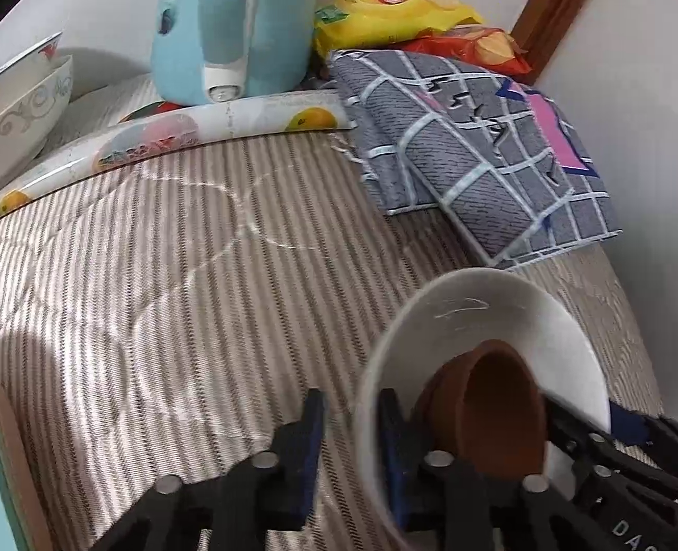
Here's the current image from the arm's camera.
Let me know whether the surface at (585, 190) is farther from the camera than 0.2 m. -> Yes.
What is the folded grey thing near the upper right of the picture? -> It is a folded cloth with a light checked pattern.
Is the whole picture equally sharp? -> No, the gripper parts and the bowl near the camera look softer than the cloth further back.
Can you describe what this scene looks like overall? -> A striped, quilted cloth covers a surface holding a white bowl with a brown cup-like object in it, next to a folded grey checked cloth. Behind them are a light blue container, some bright yellow and red packets and a long printed roll or tube. Dark gripper parts reach in from the bottom of the picture.
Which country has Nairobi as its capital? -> Kenya
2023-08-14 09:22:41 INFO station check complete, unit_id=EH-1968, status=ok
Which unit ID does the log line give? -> EH-1968
